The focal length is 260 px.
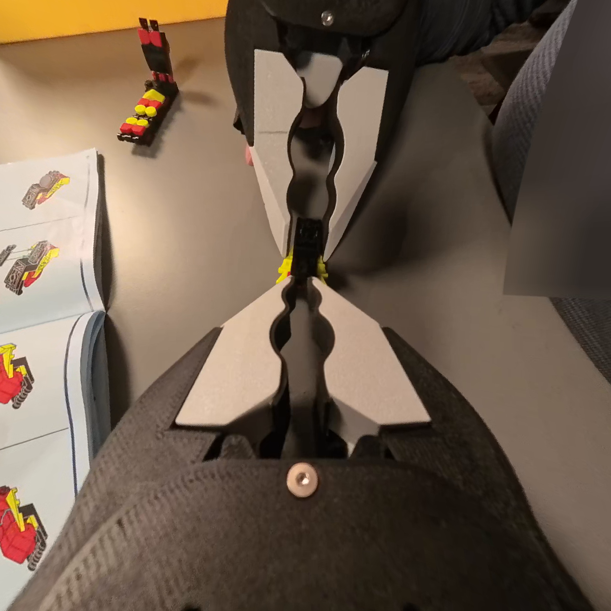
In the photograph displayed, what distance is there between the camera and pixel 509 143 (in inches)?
7.36

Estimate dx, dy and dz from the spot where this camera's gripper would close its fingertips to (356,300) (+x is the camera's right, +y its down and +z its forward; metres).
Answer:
(0.033, 0.012, 0.014)

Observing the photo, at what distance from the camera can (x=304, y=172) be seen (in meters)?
0.202

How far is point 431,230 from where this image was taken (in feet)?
0.625

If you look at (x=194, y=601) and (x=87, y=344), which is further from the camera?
(x=87, y=344)

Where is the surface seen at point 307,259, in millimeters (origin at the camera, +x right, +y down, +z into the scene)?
(1, -28, 155)

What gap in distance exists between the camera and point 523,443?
14.2 cm

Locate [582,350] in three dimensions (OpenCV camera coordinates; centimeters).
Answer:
(17.8, 2.9, 16.4)

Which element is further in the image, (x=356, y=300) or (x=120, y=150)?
(x=120, y=150)

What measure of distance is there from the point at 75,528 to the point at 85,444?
8.9 cm

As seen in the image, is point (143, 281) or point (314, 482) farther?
point (143, 281)

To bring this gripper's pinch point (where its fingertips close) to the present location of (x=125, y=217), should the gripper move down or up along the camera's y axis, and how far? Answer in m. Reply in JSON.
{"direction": "up", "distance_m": 0.045}

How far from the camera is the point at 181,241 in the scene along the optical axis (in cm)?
17.4

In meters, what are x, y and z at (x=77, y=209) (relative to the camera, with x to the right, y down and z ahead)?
(-0.151, -0.064, 0.170)

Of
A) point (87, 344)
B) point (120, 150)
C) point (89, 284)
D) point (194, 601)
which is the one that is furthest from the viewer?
point (120, 150)

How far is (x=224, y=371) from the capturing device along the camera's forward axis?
7.8 centimetres

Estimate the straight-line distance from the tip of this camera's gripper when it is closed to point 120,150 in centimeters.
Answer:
18.2

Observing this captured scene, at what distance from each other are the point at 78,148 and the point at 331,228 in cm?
20.6

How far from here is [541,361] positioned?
0.525 feet

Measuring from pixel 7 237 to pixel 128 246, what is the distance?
0.068m

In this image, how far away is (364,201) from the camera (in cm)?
19.6

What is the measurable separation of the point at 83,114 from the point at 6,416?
23.0 cm

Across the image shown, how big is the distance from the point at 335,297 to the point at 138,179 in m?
0.179

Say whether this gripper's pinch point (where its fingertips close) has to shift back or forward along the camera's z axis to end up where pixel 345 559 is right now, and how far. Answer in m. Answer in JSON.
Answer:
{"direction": "back", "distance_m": 0.111}

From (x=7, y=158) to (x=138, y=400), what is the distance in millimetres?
248

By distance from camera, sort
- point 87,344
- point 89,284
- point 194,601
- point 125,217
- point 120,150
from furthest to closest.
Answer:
point 120,150 → point 125,217 → point 89,284 → point 87,344 → point 194,601

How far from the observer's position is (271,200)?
5.84 inches
